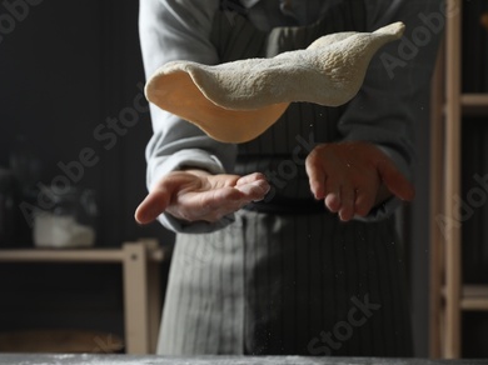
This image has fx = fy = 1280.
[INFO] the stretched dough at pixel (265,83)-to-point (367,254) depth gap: 0.25 m
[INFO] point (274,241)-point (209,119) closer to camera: point (209,119)
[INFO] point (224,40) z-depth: 1.71 m
